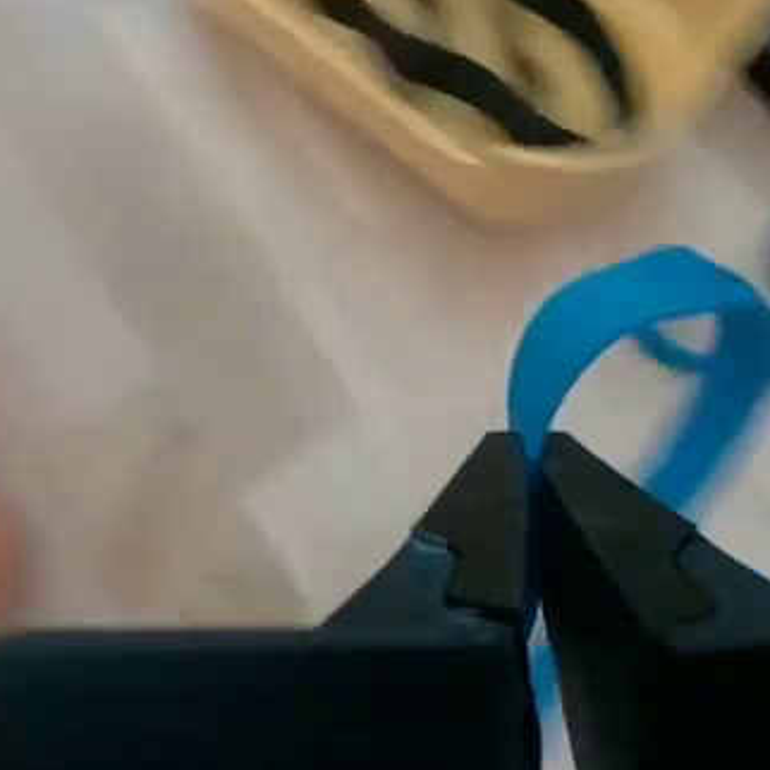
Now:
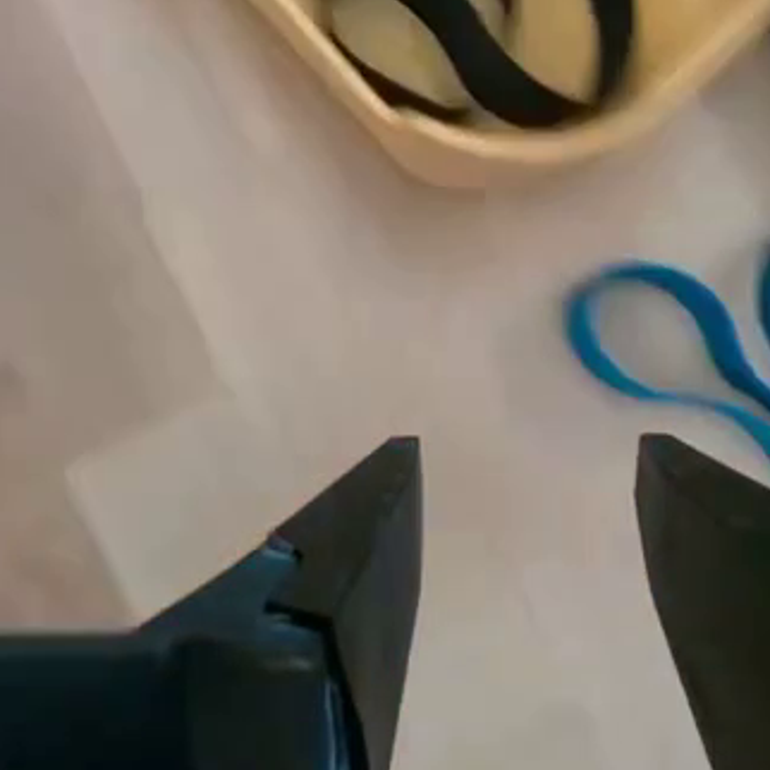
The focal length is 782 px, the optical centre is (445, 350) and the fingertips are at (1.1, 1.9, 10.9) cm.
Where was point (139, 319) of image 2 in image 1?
[281, 366]
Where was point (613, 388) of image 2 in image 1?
[665, 365]
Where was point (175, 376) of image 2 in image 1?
[314, 408]
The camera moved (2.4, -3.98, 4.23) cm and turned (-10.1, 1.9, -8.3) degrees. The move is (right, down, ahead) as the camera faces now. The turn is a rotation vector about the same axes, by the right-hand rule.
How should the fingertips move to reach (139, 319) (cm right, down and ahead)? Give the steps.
Match in image 1: (281, 366)
Lens distortion: small
With the camera's turn undone = (281, 366) rotated by (10.1, -1.9, 8.3) degrees = (261, 201)
Disparity in x = 261 − 139 = 122 px
Pixels from centre = 261 − 445 = -184 px
Depth = (focal length × move right − pixels from centre × move ahead) ÷ disparity = (782 × 2.4 − (-184) × 4.23) ÷ 122 = (1876.8 − (-778.32)) ÷ 122 = 2655.12 ÷ 122 = 21.8 cm
Right of the camera = (x − centre x) × depth ÷ focal length = (139 − 445) × 21.8 ÷ 782 = -8.5 cm
Down from the camera = (y − centre y) × depth ÷ focal length = (319 − 350) × 21.8 ÷ 782 = -0.9 cm
Offset = (right, down, depth) − fingertips = (-8.5, -0.9, 21.8) − (1.1, 1.9, 10.9) = (-9.6, -2.8, 10.9) cm
Would closing now pinch that exact spot? no
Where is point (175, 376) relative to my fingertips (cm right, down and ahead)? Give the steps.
Match in image 1: (314, 408)
Lens distortion: small
With the camera's turn undone = (314, 408) rotated by (10.1, -1.9, 8.3) degrees = (289, 248)
Disparity in y = 248 − 376 = -128 px
Pixels from centre = 248 − 350 = -102 px
Depth = (focal length × move down − pixels from centre × move ahead) ÷ disparity = (782 × (-3.98) − (-102) × 4.23) ÷ (-128) = (-3112.36 − (-431.46)) ÷ (-128) = -2680.9 ÷ (-128) = 20.9 cm
Right of the camera = (x − centre x) × depth ÷ focal length = (175 − 445) × 20.9 ÷ 782 = -7.2 cm
Down from the camera = (y − centre y) × depth ÷ focal length = (376 − 350) × 20.9 ÷ 782 = 0.7 cm
Offset = (right, down, depth) − fingertips = (-7.2, 0.7, 20.9) − (1.1, 1.9, 10.9) = (-8.3, -1.2, 10.0) cm
Would closing now pinch that exact spot? no
